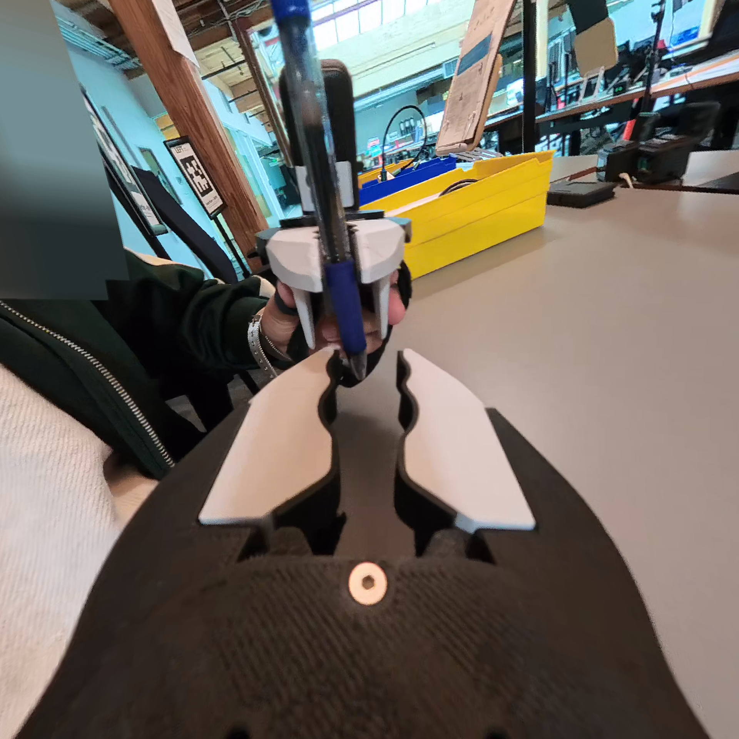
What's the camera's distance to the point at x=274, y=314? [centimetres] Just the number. 22.8
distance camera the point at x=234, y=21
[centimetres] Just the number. 426.1
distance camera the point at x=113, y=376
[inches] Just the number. 8.8
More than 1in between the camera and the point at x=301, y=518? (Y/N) Y
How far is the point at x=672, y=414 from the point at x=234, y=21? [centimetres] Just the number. 662.7
